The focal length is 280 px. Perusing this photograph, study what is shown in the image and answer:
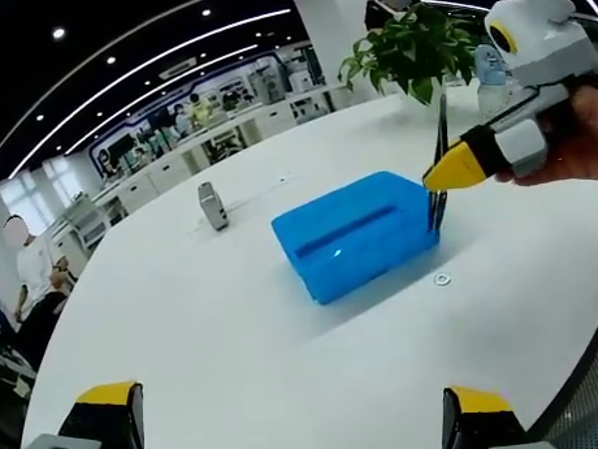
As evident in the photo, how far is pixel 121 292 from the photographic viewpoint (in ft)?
1.469

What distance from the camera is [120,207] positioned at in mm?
2614

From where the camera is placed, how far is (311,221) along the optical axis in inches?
13.42

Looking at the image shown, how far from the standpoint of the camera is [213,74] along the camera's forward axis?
4835 millimetres

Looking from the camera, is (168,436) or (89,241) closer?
(168,436)

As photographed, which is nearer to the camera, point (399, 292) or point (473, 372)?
point (473, 372)

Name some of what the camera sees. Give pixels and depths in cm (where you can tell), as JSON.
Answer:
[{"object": "container", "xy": [365, 234]}, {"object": "tweezers", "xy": [442, 133], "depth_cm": 17.2}, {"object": "washer", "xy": [443, 279], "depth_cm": 23.3}]

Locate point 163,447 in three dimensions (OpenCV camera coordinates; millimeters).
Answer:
(-127, 200, 166)

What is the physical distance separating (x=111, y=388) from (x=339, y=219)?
31.4 centimetres

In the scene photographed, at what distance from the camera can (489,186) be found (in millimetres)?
330

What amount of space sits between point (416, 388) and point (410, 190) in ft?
0.727

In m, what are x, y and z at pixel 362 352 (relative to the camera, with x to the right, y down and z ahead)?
(0.052, 0.103, 0.202)

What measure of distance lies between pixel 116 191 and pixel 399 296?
9.373 ft

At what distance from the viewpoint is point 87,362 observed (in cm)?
29.9

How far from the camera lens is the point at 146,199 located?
96.30 inches

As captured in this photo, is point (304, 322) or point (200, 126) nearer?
point (304, 322)

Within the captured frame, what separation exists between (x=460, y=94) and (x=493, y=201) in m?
0.853

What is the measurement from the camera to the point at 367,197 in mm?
352
